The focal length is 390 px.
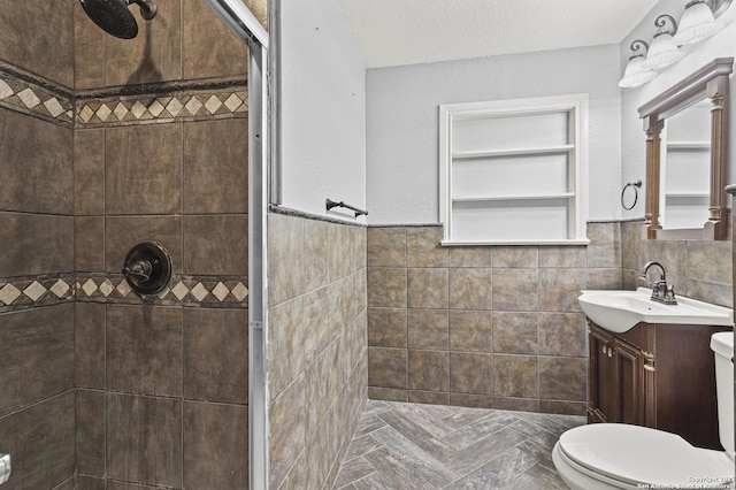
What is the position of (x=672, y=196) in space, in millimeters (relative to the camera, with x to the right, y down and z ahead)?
(1683, -270, 2131)

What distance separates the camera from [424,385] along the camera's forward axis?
2.87 meters

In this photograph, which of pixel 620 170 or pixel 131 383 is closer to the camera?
pixel 131 383

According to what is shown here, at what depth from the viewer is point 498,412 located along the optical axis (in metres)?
2.73

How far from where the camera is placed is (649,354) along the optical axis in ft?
5.69

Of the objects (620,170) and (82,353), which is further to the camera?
(620,170)

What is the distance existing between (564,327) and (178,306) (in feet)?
8.02

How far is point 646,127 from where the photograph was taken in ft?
7.68

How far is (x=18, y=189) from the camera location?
1.34 metres

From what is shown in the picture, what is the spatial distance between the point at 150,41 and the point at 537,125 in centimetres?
245

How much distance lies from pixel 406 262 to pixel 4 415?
2244 millimetres

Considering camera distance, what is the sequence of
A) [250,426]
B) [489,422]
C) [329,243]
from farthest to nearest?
[489,422] > [329,243] > [250,426]

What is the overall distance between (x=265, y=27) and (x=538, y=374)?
2663 millimetres

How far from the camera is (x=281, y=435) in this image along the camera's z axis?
1.36 m

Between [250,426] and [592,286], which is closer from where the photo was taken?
[250,426]

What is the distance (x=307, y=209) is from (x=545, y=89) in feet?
6.82

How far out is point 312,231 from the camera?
1.72 meters

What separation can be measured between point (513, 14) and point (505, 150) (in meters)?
0.86

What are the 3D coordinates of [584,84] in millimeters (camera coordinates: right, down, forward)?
(1507, -1115, 2678)

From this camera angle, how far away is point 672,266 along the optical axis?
2096mm

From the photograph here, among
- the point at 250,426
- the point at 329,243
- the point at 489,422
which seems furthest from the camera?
the point at 489,422

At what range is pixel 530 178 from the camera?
2809 mm

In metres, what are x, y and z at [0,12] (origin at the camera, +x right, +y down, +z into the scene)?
(-1.21, -0.77, 1.27)
